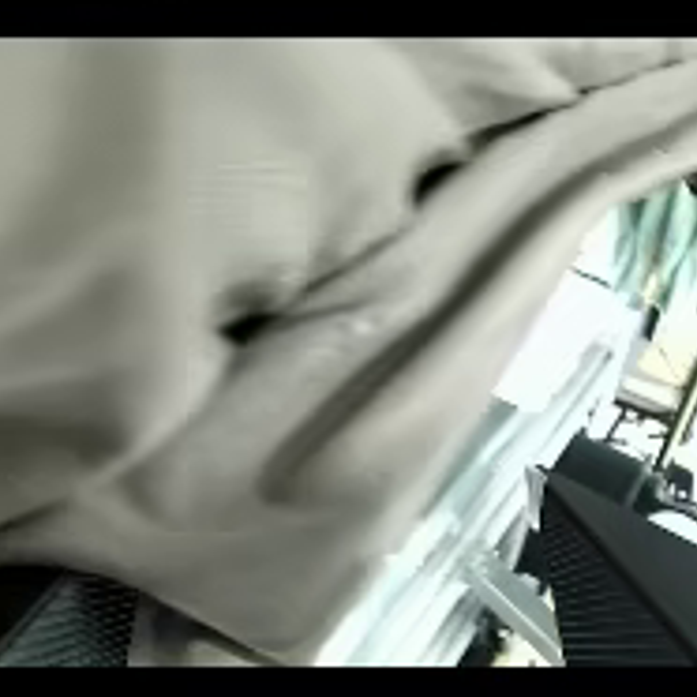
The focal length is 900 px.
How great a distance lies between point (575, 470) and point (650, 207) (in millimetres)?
256

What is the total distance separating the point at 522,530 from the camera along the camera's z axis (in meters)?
0.78

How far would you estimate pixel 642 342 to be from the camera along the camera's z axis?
1126 millimetres

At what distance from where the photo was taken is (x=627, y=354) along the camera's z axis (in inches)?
42.01

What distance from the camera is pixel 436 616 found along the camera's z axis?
623mm

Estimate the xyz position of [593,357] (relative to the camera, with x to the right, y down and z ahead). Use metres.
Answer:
(0.240, 0.009, 0.882)

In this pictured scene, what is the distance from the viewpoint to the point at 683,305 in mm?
969

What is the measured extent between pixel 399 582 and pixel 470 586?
4.36 inches

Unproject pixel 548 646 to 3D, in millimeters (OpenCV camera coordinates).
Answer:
(135, 200, 601)

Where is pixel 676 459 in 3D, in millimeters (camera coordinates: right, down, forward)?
(1136, 384, 3120)

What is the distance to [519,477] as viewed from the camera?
2.407 ft

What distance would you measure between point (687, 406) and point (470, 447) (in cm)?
264.1

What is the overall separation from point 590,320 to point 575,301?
77mm

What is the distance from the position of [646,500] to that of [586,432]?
0.287 feet

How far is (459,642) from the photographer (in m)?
0.77

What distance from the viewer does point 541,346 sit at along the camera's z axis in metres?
0.69

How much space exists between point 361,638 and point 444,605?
10.9cm

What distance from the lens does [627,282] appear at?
2.878ft
